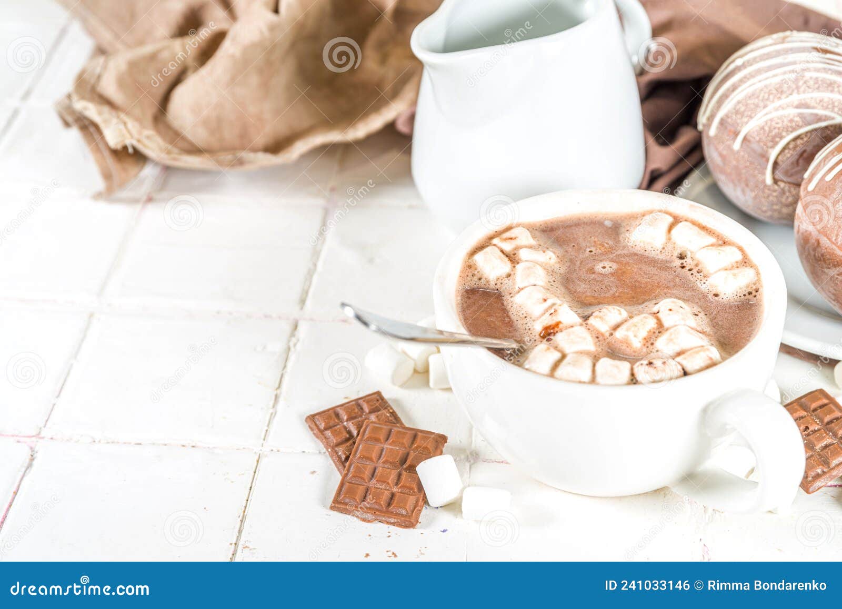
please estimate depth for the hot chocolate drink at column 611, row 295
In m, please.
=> Approximately 0.461 m.
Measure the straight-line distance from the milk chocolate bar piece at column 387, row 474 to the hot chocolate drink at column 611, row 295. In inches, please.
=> Approximately 3.8 in.
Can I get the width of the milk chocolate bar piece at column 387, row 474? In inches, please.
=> Approximately 1.1 in.
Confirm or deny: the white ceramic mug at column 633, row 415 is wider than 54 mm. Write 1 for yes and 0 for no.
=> 1
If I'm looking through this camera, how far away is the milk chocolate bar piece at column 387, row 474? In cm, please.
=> Approximately 46.6 cm.
